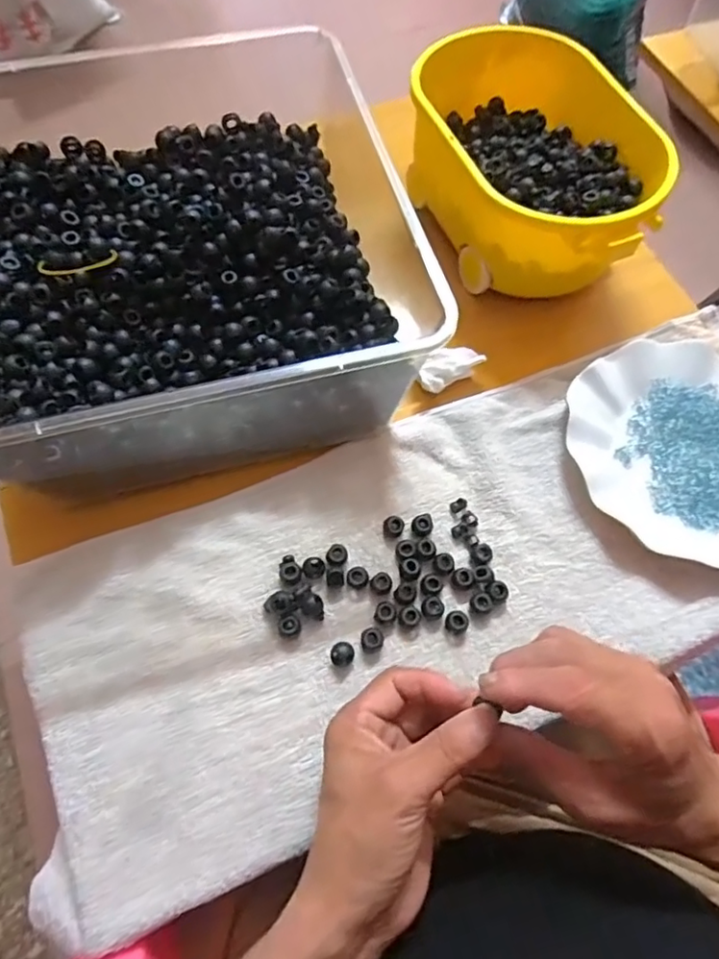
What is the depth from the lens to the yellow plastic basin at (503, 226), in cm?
48.7
